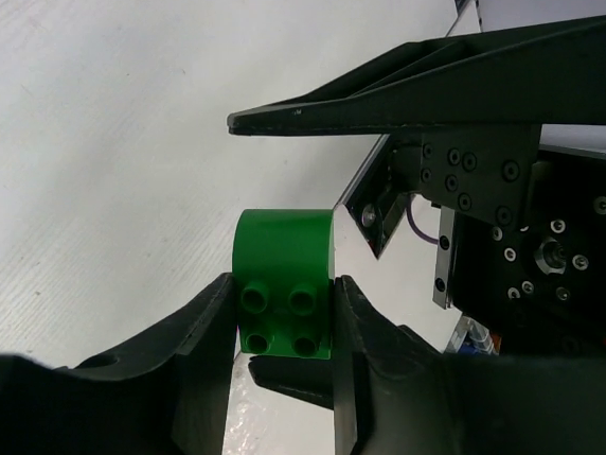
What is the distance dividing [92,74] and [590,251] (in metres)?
0.275

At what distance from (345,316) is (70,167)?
230 mm

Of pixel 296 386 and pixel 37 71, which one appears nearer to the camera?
pixel 296 386

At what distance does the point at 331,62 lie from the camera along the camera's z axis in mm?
416

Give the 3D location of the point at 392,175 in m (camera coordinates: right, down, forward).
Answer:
(0.111, -0.064, 0.516)

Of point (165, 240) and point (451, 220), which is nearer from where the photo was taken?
point (451, 220)

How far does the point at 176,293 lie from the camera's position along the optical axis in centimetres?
33.5

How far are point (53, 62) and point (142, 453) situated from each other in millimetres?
253

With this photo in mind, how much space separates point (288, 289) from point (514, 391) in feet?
0.330

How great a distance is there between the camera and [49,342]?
26.9 centimetres

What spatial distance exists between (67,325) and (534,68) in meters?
0.298

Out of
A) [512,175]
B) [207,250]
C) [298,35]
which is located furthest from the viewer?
[298,35]

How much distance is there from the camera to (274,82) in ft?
1.208

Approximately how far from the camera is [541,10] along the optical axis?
581 mm

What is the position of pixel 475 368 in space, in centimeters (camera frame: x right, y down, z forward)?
(1.4, 1.2, 3.4)

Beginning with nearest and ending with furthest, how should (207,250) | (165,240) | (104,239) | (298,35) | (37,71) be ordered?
(37,71) → (104,239) → (165,240) → (207,250) → (298,35)

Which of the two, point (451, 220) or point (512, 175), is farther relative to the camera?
point (451, 220)

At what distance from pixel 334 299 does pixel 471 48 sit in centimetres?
9.1

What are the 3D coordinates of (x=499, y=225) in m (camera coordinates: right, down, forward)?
(0.065, -0.001, 0.137)

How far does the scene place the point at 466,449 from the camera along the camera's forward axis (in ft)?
0.113

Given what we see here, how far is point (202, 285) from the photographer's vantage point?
35.5cm

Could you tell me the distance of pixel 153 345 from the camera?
8.3 centimetres

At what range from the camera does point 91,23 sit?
0.824 ft
